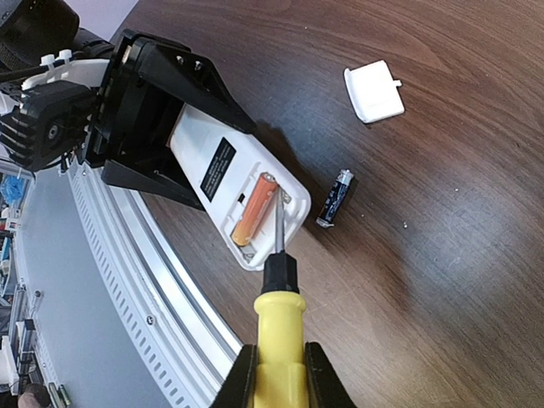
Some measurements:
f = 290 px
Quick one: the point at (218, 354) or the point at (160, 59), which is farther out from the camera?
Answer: the point at (218, 354)
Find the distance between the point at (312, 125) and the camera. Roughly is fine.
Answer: 0.22 meters
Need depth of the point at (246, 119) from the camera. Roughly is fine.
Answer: 0.16 meters
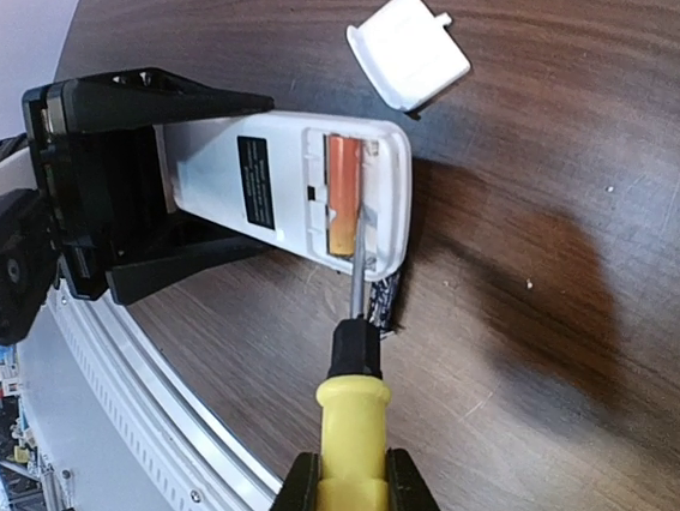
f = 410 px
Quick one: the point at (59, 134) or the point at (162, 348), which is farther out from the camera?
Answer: the point at (162, 348)
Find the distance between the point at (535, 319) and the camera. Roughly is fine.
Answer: 0.13 meters
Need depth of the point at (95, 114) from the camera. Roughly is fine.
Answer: 0.13 meters
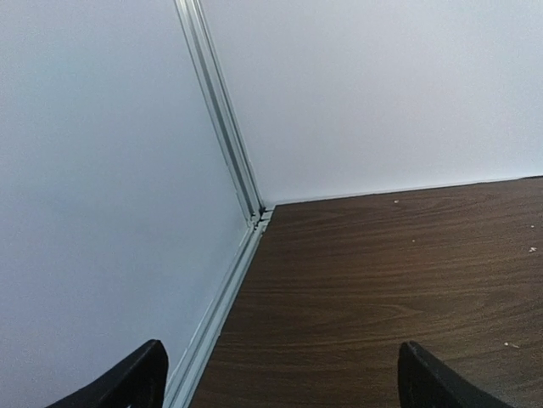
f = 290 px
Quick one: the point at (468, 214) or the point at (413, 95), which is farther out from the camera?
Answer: the point at (413, 95)
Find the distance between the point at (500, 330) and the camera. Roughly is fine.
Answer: 0.19 meters
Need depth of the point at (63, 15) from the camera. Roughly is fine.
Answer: 0.17 meters
